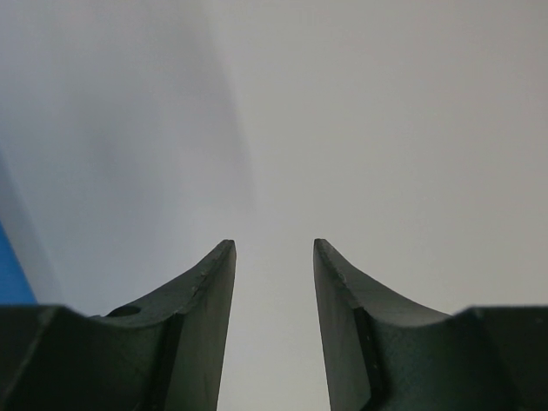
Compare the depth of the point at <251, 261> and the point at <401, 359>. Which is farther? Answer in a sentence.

Seen from the camera, of the point at <251, 261> and the point at <401, 359> the further one is the point at <251, 261>.

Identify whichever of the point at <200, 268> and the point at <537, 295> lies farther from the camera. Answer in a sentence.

Comparing the point at <537, 295> and the point at <200, 268>, the more distant object is the point at <537, 295>.

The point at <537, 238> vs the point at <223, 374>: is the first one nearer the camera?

No

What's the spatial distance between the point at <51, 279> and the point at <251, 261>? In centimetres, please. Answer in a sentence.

The segment joining the point at <51, 279> and the point at <251, 261> has a length of 15 centimetres.

